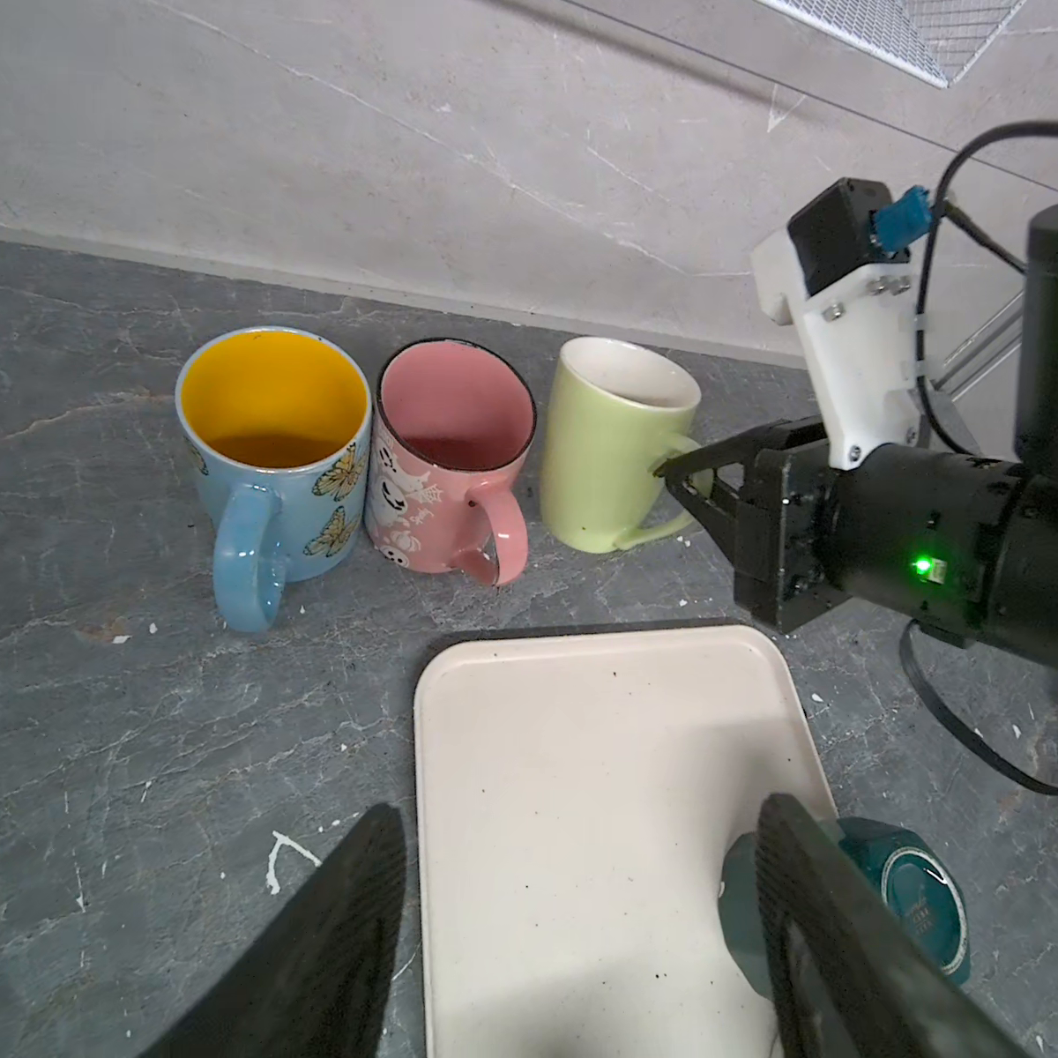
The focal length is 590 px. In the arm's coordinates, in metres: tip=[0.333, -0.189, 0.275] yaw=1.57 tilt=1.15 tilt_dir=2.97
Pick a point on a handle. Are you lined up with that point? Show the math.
Handle: at (246, 541)
Spot straight below the gripper: (393, 935)
Error right in the picture ~ -0.099 m
Error up in the picture ~ 0.129 m
Picture right, in the arm's axes = (cos(yaw), sin(yaw)) = (cos(1.57), sin(1.57)) = (0.001, 1.000)
Picture up, in the arm's axes = (-sin(yaw), cos(yaw)) = (-1.000, 0.001)
Move = error right * picture right + error up * picture up = -0.099 * (0.001, 1.000) + 0.129 * (-1.000, 0.001) = (-0.129, -0.099) m
New position = tip + move = (0.333, -0.189) + (-0.129, -0.099) = (0.204, -0.288) m
Length of the move = sqrt((-0.129)**2 + (-0.099)**2) = 0.163 m
Lined up (within 0.02 m)? 0.163 >= 0.02, so no
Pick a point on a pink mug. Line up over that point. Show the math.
Pink mug: at (458, 409)
Spot straight below the gripper: (393, 935)
Error right in the picture ~ -0.017 m, after correcting for the viewing angle (in raw pixels, the point is right of the landing spot)
Error up in the picture ~ 0.250 m
Picture right, in the arm's axes = (cos(yaw), sin(yaw)) = (cos(1.57), sin(1.57)) = (0.001, 1.000)
Picture up, in the arm's axes = (-sin(yaw), cos(yaw)) = (-1.000, 0.001)
Move = error right * picture right + error up * picture up = -0.017 * (0.001, 1.000) + 0.250 * (-1.000, 0.001) = (-0.250, -0.017) m
New position = tip + move = (0.333, -0.189) + (-0.250, -0.017) = (0.083, -0.206) m
Length of the move = sqrt((-0.250)**2 + (-0.017)**2) = 0.251 m
Lined up before moving (within 0.02 m)? 0.251 >= 0.02, so no
